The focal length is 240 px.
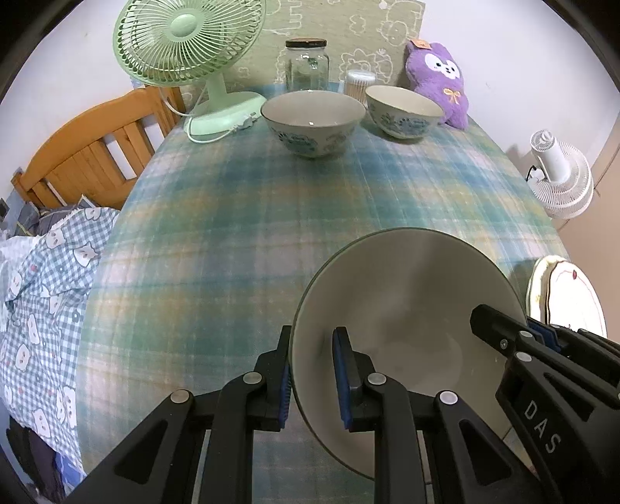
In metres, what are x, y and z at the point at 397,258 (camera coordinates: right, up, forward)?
(0.046, 0.007, 0.123)

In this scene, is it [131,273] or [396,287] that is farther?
[131,273]

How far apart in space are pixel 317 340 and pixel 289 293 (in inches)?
3.77

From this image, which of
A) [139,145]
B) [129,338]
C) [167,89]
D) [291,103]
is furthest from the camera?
[139,145]

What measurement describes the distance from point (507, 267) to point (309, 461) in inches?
11.00

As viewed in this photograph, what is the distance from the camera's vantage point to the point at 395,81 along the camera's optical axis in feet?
1.34

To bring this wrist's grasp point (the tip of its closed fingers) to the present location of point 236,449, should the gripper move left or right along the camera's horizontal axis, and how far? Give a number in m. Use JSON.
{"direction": "left", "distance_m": 0.019}

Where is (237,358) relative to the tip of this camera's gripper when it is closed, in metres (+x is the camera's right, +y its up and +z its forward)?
(-0.058, -0.034, 0.039)

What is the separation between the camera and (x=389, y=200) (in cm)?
24.9

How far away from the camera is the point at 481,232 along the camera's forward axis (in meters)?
0.23

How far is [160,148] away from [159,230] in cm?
21.8

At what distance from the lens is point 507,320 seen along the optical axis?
0.301 feet

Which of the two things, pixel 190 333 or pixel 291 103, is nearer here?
pixel 190 333

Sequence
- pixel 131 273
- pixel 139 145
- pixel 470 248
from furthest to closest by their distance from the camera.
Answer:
pixel 139 145 > pixel 131 273 > pixel 470 248

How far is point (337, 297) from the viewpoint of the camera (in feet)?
0.38

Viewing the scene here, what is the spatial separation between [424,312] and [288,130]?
0.690 ft

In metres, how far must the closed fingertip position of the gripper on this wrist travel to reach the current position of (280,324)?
0.06

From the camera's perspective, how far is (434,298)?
0.427 feet

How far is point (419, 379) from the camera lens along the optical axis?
0.13 metres

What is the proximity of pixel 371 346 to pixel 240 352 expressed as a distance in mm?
100

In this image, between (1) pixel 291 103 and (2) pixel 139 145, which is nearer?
(1) pixel 291 103

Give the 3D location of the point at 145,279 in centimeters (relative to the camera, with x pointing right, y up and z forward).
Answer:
(-17.1, -0.9, 20.1)

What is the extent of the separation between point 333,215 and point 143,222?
0.23 meters

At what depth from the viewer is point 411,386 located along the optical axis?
134 mm

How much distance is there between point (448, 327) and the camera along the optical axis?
0.426 feet

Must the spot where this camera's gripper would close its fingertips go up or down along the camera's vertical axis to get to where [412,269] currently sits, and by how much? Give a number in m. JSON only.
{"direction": "up", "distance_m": 0.035}

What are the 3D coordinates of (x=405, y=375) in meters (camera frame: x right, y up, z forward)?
(0.060, -0.068, 0.135)
